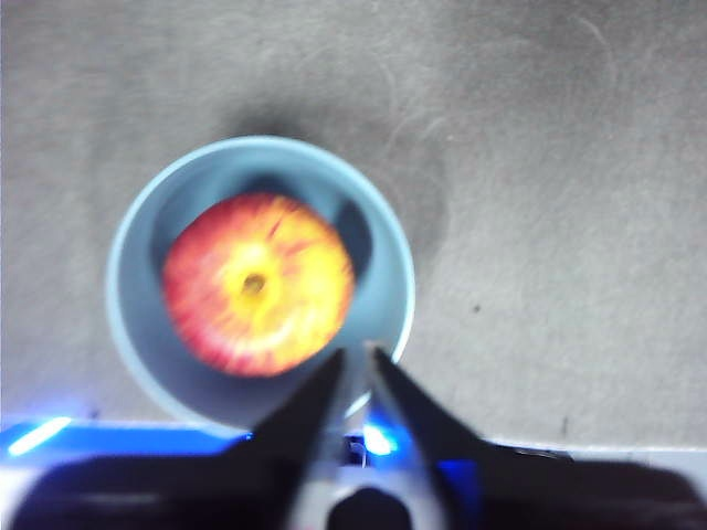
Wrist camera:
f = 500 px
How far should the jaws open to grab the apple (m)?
0.071 meters

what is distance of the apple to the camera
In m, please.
0.187 meters

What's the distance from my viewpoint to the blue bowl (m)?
0.214 meters

